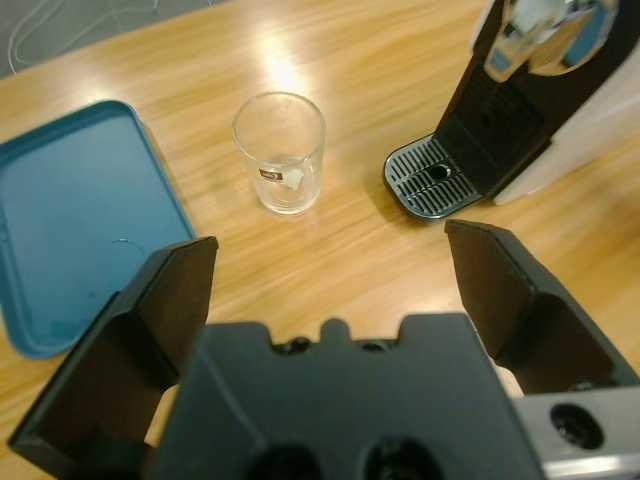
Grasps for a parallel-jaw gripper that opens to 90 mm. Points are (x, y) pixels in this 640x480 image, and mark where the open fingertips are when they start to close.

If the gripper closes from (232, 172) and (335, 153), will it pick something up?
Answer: Yes

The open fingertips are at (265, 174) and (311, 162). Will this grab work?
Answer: No

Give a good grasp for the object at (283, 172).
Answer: [[229, 149], [332, 138]]

